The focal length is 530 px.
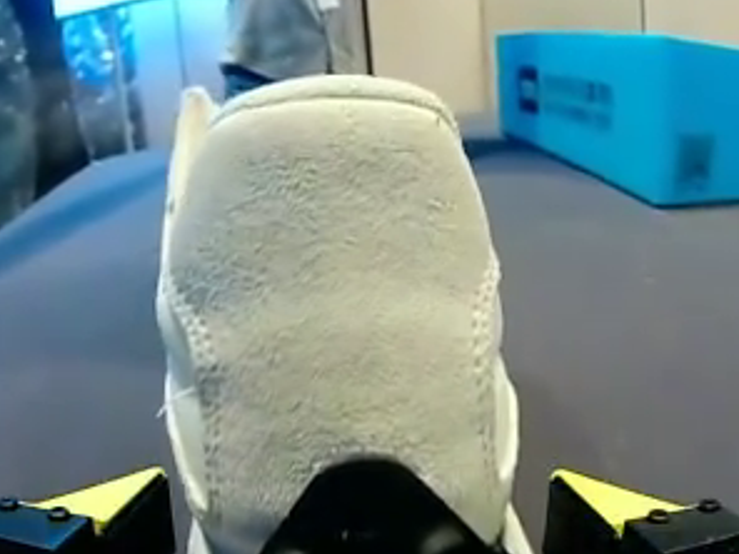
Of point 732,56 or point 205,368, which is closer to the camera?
point 205,368

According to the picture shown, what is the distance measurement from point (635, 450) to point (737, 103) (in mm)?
364

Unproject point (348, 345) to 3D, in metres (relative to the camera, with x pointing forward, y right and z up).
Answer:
(0.066, -0.003, -0.009)

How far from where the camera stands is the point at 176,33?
5.899ft

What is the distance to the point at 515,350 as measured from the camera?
224 millimetres

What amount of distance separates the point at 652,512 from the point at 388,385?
0.177 ft

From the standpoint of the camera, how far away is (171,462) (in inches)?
6.76

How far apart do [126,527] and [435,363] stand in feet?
0.238

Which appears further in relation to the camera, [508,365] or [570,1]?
[570,1]

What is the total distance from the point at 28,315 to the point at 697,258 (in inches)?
17.18

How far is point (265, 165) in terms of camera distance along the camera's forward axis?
2.48 inches

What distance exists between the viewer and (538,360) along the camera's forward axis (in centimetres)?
21.5

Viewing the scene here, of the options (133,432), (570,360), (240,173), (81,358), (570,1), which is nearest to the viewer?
(240,173)

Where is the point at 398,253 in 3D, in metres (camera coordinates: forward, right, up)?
(0.066, 0.004, 0.003)

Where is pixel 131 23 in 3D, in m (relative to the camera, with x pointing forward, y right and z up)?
(1.760, -0.938, 1.012)

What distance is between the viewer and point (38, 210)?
556 millimetres

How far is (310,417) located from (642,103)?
42.3 cm

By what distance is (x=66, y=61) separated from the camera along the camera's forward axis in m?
1.792

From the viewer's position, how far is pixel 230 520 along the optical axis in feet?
0.245

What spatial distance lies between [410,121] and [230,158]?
0.023 meters

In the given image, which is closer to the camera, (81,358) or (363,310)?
(363,310)

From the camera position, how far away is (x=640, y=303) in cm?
25.1

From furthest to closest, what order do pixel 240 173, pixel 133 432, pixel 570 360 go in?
pixel 570 360 → pixel 133 432 → pixel 240 173
